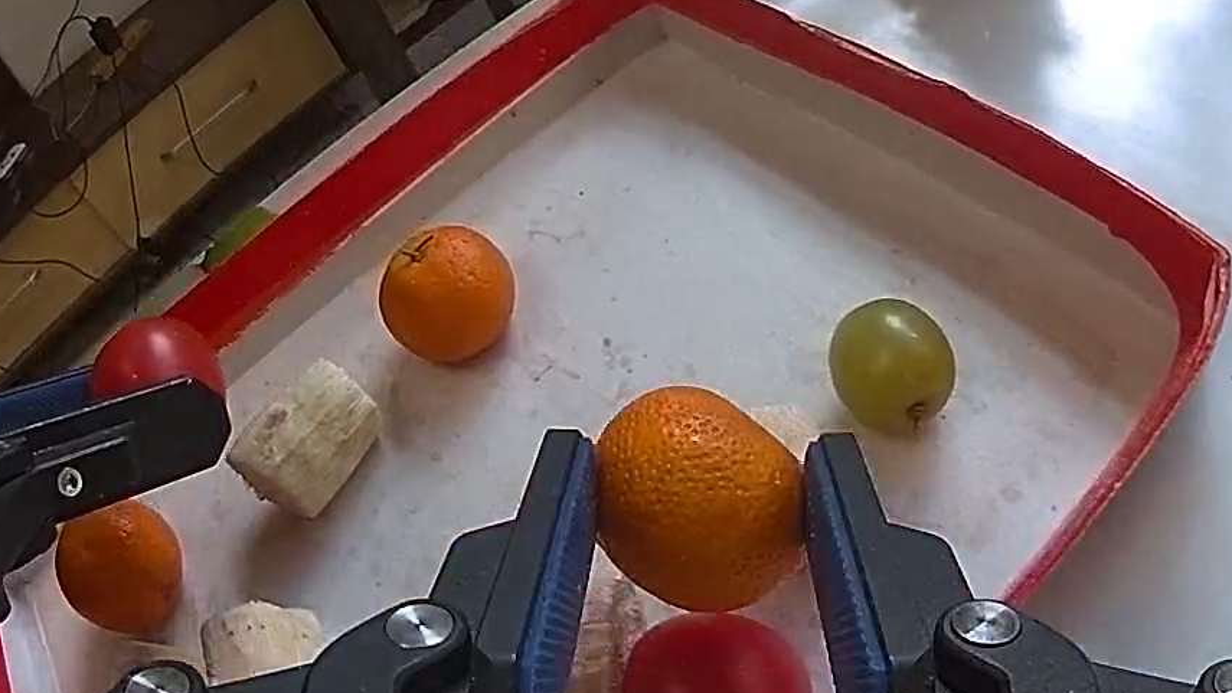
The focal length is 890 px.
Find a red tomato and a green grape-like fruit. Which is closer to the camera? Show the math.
Red tomato: pixel (713, 689), depth ≈ 13.2 cm
Green grape-like fruit: pixel (889, 352), depth ≈ 17.1 cm
Compare the depths: 13.2 < 17.1
Closer to the camera: red tomato
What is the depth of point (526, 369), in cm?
21.7
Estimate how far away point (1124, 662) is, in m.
0.140
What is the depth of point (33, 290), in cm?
136.7
